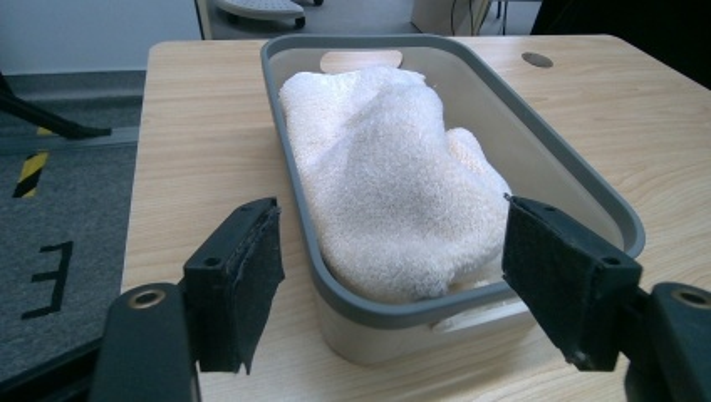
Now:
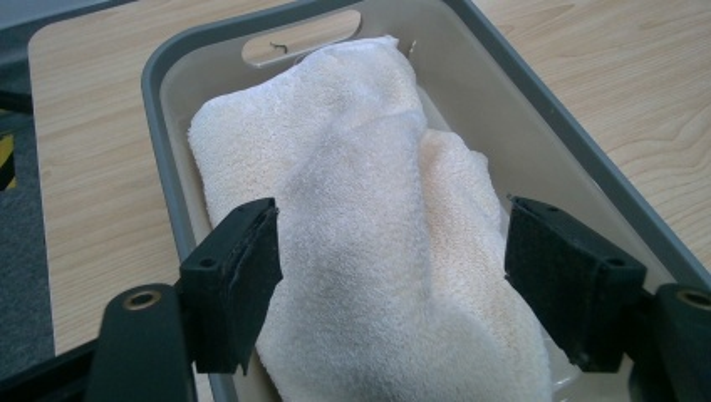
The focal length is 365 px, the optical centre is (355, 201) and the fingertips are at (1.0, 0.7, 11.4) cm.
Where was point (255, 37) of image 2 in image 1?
[332, 51]
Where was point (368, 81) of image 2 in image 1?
[408, 81]
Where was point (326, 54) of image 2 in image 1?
[379, 67]
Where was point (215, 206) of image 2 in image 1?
[296, 124]
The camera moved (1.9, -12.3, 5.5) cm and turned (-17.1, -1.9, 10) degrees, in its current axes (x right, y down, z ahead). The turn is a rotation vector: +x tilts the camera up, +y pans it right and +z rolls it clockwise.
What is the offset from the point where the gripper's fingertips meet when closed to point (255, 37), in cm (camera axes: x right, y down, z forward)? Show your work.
In image 1: (332, 51)
Lens distortion: small
With the camera's turn undone = (332, 51) rotated by (17.1, 1.9, -10) degrees = (300, -91)
Disparity in y = -91 - 37 = -128 px
Pixels from centre = -91 - 201 = -292 px
Depth = (focal length × move down - pixels from centre × move ahead) / disparity = (365 × (-12.3) - (-292) × 5.5) / (-128) = (-4489.5 - (-1606)) / (-128) = -2883.5 / (-128) = 22.5 cm
Right of the camera = (x - centre x) × depth / focal length = (255 - 355) × 22.5 / 365 = -6.2 cm
Down from the camera = (y - centre y) × depth / focal length = (37 - 201) × 22.5 / 365 = -10.1 cm
From the fingertips = (right, down, depth) - fingertips = (-6.2, -10.1, 22.5) - (1.0, 0.7, 11.4) = (-7.2, -10.8, 11.1) cm
If I closed now, would that point be between the fingertips? no
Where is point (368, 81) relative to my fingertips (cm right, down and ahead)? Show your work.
In image 1: (408, 81)
Lens distortion: small
With the camera's turn undone = (408, 81) rotated by (17.1, 1.9, -10) degrees = (394, -68)
Disparity in y = -68 - 81 = -149 px
Pixels from centre = -68 - 201 = -269 px
Depth = (focal length × move down - pixels from centre × move ahead) / disparity = (365 × (-12.3) - (-269) × 5.5) / (-149) = (-4489.5 - (-1479.5)) / (-149) = -3010 / (-149) = 20.2 cm
Right of the camera = (x - centre x) × depth / focal length = (368 - 355) × 20.2 / 365 = 0.7 cm
Down from the camera = (y - centre y) × depth / focal length = (81 - 201) × 20.2 / 365 = -6.6 cm
From the fingertips = (right, down, depth) - fingertips = (0.7, -6.6, 20.2) - (1.0, 0.7, 11.4) = (-0.3, -7.3, 8.8) cm
If I closed now, would that point be between the fingertips? no
